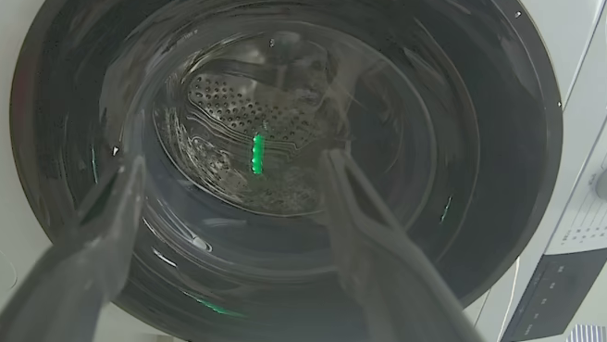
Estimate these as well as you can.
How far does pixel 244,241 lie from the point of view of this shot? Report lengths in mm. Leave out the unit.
555
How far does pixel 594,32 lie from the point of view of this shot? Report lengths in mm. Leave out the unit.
398
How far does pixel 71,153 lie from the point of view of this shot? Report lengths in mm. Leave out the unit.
424
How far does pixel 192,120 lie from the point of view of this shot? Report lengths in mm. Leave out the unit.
482
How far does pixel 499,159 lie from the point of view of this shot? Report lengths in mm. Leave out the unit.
427
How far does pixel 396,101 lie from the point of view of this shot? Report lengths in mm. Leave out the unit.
429
